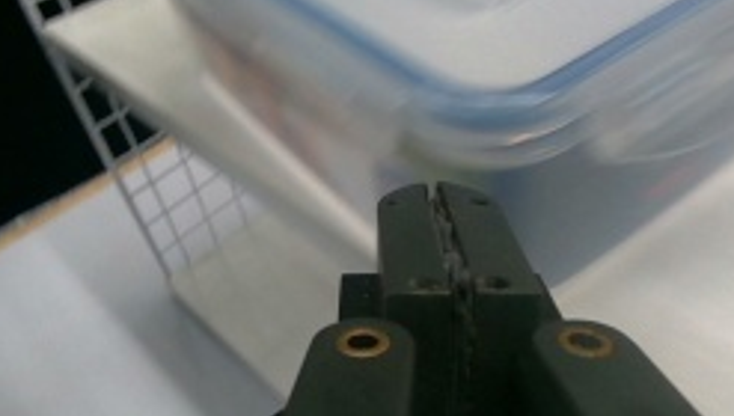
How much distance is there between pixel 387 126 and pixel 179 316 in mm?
330

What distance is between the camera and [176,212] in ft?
1.68

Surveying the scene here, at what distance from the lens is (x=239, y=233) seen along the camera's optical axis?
46.3 cm

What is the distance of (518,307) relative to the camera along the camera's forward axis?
7.9 cm

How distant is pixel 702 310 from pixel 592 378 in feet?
1.17

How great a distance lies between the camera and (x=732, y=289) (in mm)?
382

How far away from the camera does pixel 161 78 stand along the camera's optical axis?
0.856 ft

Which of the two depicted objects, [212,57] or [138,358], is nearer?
[212,57]

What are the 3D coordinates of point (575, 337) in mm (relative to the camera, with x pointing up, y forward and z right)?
(-15, 73, 24)

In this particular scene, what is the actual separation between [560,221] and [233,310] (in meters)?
0.28

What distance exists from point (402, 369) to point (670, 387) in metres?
0.03

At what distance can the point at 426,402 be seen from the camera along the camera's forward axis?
81mm

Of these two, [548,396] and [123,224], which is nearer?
[548,396]

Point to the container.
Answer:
[491, 10]

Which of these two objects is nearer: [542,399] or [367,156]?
[542,399]

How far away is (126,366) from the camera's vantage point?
414mm

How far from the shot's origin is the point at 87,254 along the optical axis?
0.49 meters

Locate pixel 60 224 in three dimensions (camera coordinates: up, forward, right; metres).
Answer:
(-0.013, 0.524, -0.247)
